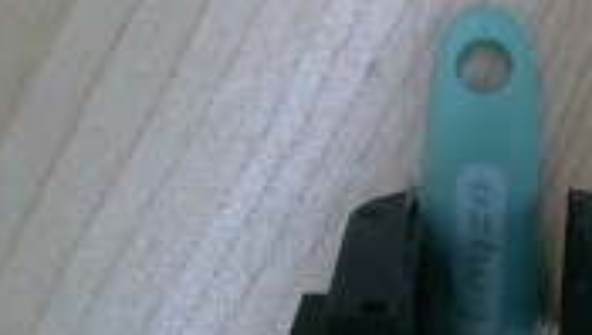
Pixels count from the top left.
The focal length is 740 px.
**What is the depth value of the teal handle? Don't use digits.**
Ten centimetres

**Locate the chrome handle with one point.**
Not visible

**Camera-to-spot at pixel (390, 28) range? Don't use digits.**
Eleven centimetres

